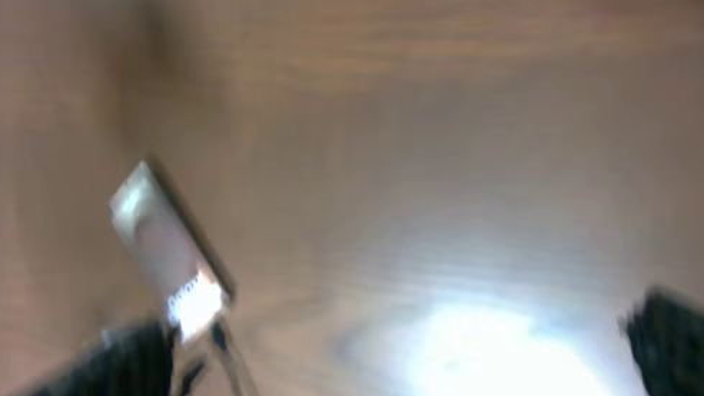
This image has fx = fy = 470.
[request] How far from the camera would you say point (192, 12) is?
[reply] 452 millimeters
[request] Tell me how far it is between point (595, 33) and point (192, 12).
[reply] 362 millimeters
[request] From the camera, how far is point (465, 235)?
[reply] 350 millimeters
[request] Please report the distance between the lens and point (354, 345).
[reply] 398 millimeters
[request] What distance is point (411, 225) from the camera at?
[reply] 368 millimeters
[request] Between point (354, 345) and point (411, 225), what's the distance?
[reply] 116 millimeters
